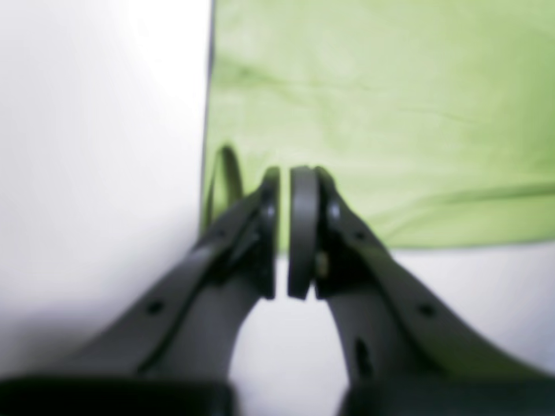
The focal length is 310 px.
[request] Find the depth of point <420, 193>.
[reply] 22.3 cm.
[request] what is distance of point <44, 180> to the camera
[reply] 15.1 cm.
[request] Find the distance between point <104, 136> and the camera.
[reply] 15.5 cm.
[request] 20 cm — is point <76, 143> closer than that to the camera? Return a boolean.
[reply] True
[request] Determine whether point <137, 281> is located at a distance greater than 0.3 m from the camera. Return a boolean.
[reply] False
